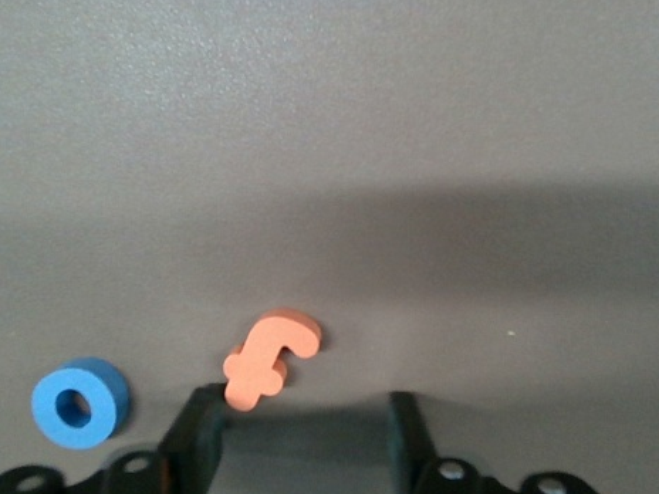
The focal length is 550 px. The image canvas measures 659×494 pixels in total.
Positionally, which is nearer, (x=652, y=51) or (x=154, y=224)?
(x=652, y=51)

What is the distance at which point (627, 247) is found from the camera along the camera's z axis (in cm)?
14.0

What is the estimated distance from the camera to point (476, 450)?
15.5cm

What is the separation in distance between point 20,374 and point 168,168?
0.078 meters

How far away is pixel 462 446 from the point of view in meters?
0.156

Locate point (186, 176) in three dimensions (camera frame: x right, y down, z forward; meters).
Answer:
(-0.039, -0.019, 0.149)

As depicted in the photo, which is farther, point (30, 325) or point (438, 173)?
point (30, 325)

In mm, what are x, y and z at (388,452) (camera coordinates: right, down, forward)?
(17, 58, 158)

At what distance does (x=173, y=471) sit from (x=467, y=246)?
0.089 metres

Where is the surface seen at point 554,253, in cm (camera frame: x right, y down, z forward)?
(5.9, 0.2, 14.2)

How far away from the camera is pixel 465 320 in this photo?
148 millimetres

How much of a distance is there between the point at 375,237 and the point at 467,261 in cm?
2.5

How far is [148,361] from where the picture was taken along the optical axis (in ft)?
0.529

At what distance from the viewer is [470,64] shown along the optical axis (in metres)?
0.135

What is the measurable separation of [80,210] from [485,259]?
0.112 meters

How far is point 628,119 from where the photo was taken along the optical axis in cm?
13.3

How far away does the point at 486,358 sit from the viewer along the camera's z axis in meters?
0.150

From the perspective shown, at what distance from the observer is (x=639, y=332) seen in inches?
5.65

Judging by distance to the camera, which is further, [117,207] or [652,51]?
[117,207]

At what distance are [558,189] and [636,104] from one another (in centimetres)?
2.8

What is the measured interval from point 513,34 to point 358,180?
53 millimetres
